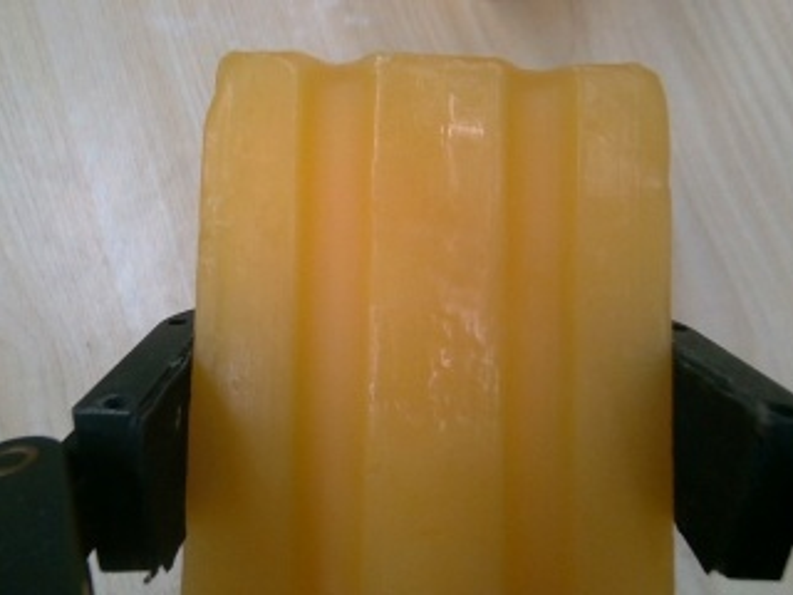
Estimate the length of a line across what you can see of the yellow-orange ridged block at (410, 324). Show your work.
Physical span ≈ 6.6 cm
Edge pixels: (197, 324), (670, 324)
Span in pixels = 670 - 197 = 473 px
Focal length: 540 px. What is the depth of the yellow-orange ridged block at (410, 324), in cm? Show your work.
Distance = focal length × physical span / span in pixels = 540 × 6.6 / 473 = 7.5 cm
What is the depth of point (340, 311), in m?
0.074
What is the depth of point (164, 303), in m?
0.148
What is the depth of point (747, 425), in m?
0.063
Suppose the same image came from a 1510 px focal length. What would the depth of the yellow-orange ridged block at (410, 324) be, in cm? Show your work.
Distance = focal length × physical span / span in pixels = 1510 × 6.6 / 473 = 21.1 cm
